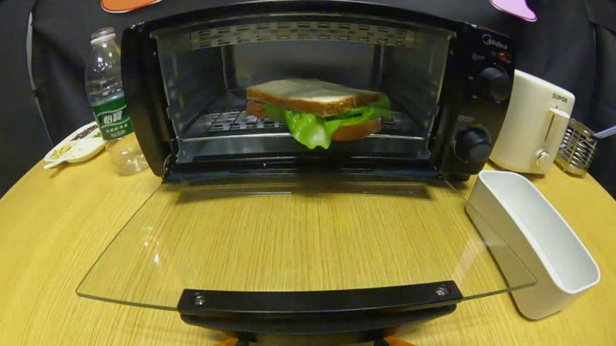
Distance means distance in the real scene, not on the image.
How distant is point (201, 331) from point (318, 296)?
0.086 m

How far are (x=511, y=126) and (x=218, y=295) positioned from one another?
346mm

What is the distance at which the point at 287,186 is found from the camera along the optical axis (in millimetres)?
258

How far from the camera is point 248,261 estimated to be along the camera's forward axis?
181mm

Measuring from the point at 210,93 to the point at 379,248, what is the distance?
30.1 centimetres

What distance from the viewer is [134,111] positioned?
0.207m

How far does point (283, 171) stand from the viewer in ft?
0.798

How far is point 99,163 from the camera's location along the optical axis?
332 millimetres

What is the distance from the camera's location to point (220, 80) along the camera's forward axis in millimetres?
386

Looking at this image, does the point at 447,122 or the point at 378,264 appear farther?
the point at 447,122

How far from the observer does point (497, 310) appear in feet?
0.438

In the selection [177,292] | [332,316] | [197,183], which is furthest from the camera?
[197,183]

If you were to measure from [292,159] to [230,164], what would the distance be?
5.7cm

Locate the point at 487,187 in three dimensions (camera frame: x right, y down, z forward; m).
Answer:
(0.142, 0.006, 0.187)

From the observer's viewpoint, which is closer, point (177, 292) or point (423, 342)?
point (423, 342)

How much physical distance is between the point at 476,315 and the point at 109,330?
0.252 m

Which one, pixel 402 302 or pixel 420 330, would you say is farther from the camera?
pixel 420 330

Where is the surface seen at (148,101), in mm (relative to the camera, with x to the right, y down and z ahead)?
(-137, -79, 206)

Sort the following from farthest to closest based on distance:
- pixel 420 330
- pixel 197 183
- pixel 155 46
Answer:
pixel 197 183
pixel 155 46
pixel 420 330

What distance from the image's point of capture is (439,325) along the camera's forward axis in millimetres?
130

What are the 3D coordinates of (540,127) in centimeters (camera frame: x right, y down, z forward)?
(27.5, -8.2, 24.2)

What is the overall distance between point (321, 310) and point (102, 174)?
35.8 cm

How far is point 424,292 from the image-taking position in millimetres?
110
